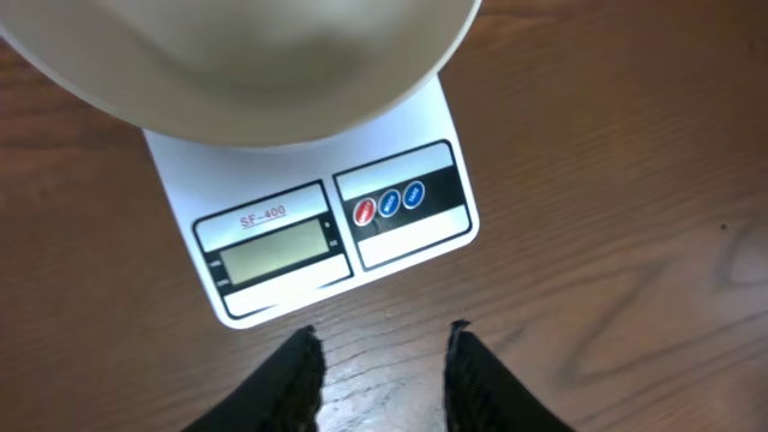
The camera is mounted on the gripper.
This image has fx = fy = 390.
Query: If a marble started at the white bowl at pixel <231, 72> and rolled straight toward the right edge of the photo, would it cross the photo's centre line? Format: JSON
Result: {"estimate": "yes"}
Query: To set a cup down right next to the white bowl at pixel <231, 72>, which side of the image should it go on, right or left? Format: JSON
Result: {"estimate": "left"}
